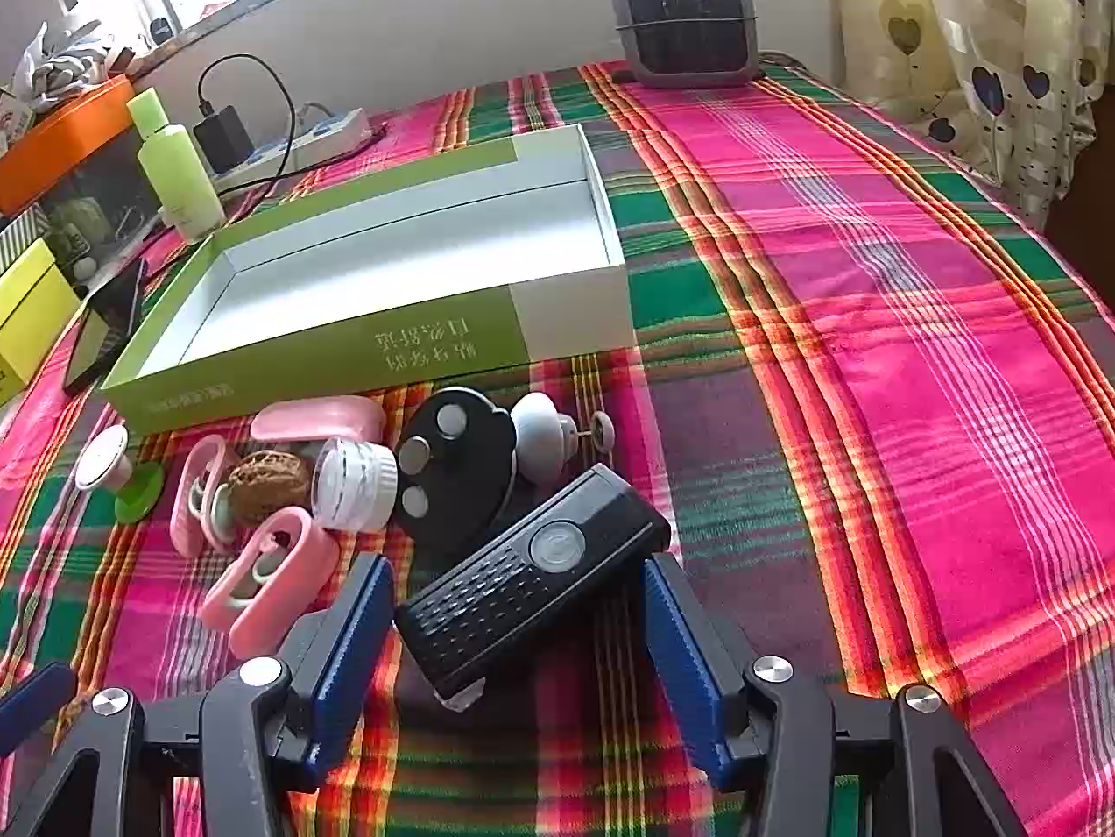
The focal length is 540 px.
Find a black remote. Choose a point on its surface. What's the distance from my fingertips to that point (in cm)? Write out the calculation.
Where the fingertips would meet: pixel (514, 578), depth ≈ 12.9 cm
Black remote: pixel (462, 627), depth ≈ 11.4 cm
Forward = object depth − fingertip depth = 11.4 − 12.9 = -1.5 cm
Right of the fingertips ≈ -1.2 cm
Down from the fingertips ≈ 0.7 cm
Straight-line distance = √(forward² + right² + down²) = √((-1.5)² + (-1.2)² + 0.7²) = 2.0 cm
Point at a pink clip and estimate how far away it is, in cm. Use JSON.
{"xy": [273, 583], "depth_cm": 13.7}
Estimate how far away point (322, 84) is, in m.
0.558
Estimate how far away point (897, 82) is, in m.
0.426
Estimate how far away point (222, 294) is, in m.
0.304
